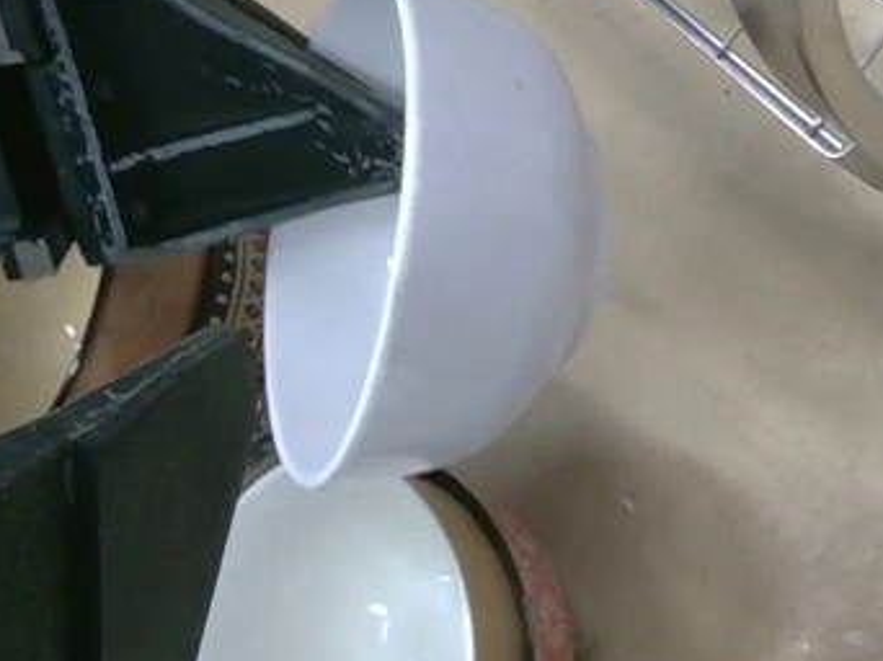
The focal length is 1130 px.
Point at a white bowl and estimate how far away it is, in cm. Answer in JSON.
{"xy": [432, 298], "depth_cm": 18.9}
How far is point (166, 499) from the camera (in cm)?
11.9
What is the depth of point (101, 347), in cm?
32.3
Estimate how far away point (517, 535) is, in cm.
30.2
